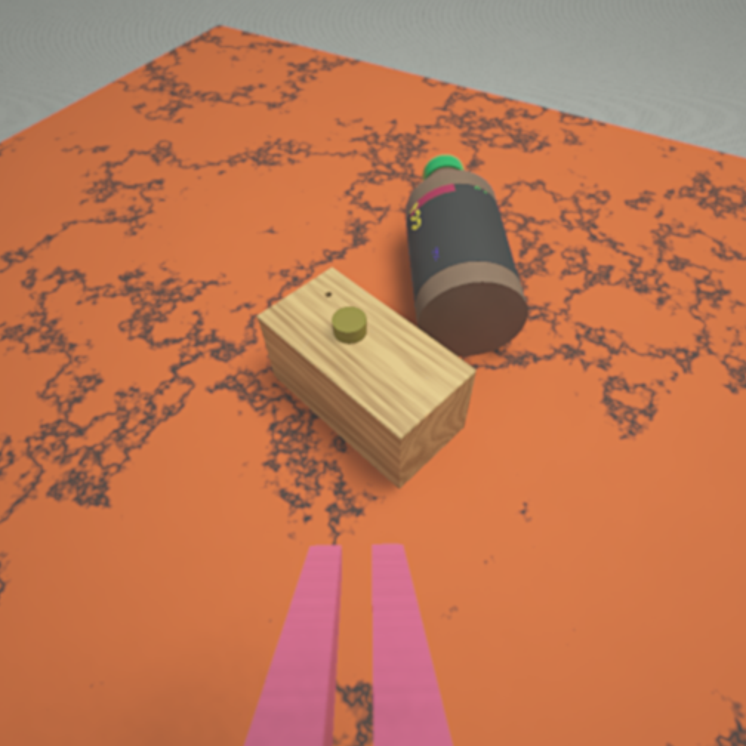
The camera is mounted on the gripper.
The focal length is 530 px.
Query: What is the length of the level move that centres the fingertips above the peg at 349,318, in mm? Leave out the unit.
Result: 140
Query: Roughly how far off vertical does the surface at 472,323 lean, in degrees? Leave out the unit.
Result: 0
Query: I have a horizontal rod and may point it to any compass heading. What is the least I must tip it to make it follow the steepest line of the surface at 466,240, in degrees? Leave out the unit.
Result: 4
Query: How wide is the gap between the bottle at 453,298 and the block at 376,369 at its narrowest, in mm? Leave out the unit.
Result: 16
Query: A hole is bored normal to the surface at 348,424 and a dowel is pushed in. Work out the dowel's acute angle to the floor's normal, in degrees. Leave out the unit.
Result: 90
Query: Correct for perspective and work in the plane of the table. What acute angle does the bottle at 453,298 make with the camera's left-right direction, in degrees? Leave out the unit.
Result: 88
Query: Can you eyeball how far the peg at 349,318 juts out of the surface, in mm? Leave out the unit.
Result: 9
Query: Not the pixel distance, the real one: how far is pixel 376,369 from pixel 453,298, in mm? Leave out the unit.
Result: 62
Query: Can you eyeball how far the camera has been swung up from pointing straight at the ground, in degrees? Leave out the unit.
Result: 37
